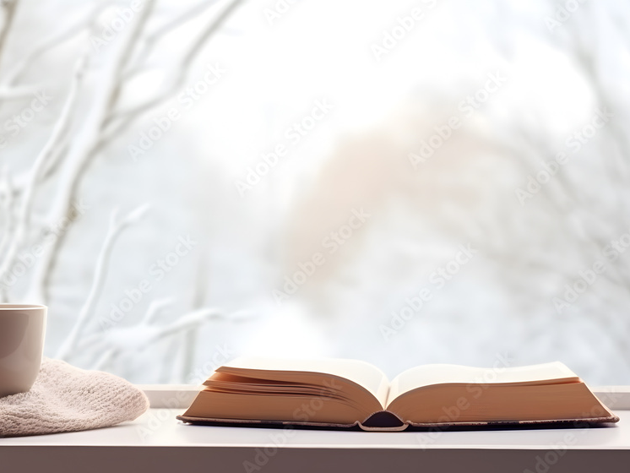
- Can you tell how far the open book is from the camera, in cm? Tell me briefly.
- The camera is 73.0cm from the open book.
- The point at (285, 62) is how far from the camera, in cm? Tell me briefly.
- 96.0cm or so.
- What's the camera's distance to the point at (335, 137), in cm? Tell me briefly.
- Maybe 95.3cm.
- Could you work out the distance between the point at (335, 137) and the open book at (394, 395), in cm? Tell me briefly.
- Straight line: 31.4cm.
- Please report the distance between the lens and the point at (20, 84). Report lengths in cm. Tell me briefly.
- I'd estimate 98.2cm.
- how far away is the point at (193, 340) from the camera in this shot
Report lengths in cm. Tell me briefly.
- Somewhere near 97.6cm.
- In the actual world, the point at (20, 84) is how far from the point at (285, 62), in cm? Tell me briefly.
- My estimate is 27.3cm.
